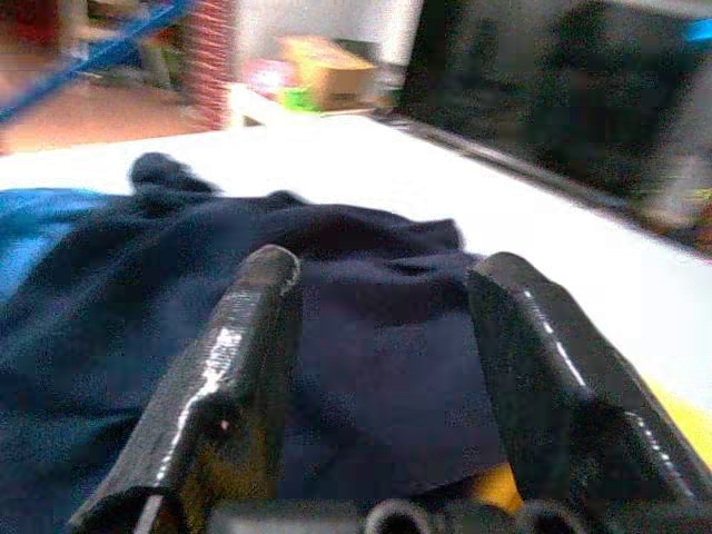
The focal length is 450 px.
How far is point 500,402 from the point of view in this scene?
84 mm

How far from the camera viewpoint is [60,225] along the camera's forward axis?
208mm

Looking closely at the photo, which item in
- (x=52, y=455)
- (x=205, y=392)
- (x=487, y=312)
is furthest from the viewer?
(x=52, y=455)

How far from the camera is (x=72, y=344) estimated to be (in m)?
0.151

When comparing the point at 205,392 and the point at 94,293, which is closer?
the point at 205,392

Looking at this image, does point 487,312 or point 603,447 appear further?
point 487,312

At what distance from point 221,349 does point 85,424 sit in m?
0.109

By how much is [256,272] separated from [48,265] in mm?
131

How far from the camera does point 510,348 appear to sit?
7.8 centimetres

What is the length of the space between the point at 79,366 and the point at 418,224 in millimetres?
243

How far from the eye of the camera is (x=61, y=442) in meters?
0.139

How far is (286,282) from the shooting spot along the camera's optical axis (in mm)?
83

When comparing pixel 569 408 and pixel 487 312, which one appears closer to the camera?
pixel 569 408

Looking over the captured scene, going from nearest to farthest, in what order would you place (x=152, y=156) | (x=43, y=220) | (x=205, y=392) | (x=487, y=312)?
1. (x=205, y=392)
2. (x=487, y=312)
3. (x=43, y=220)
4. (x=152, y=156)

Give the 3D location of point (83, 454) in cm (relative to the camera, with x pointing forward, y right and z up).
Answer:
(13.8, -8.2, -5.8)

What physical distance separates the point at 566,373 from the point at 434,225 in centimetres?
30.0

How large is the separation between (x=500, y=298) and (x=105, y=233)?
6.12 inches

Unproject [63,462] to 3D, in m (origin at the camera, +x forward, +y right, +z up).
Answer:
(0.137, -0.088, -0.060)

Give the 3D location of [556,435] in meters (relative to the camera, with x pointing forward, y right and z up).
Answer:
(0.064, 0.028, -0.024)

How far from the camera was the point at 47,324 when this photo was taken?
15.3cm

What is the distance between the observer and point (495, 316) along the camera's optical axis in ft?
0.274

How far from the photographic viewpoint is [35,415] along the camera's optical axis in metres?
0.142

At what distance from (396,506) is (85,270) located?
6.26 inches
